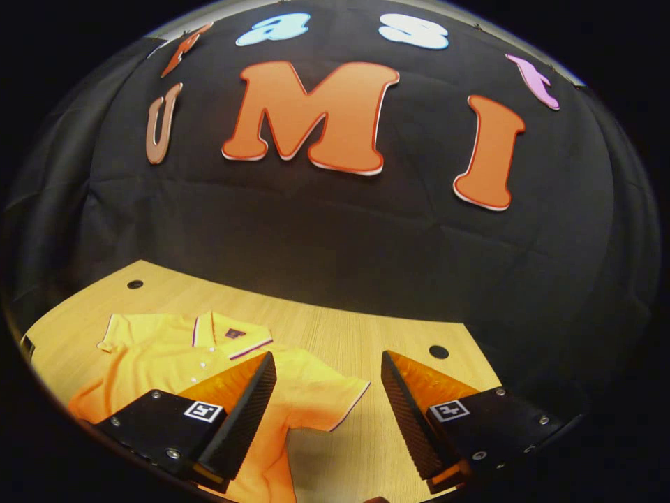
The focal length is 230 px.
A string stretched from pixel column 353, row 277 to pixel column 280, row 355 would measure 25.9 centimeters.
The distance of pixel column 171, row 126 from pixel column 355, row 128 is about 49.5 centimeters.
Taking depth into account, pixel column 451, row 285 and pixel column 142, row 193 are 95.2 centimeters apart.
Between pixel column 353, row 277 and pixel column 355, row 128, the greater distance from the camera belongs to pixel column 353, row 277.
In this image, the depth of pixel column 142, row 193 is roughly 49.2 centimeters.
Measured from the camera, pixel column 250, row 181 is 44.7 centimeters away.
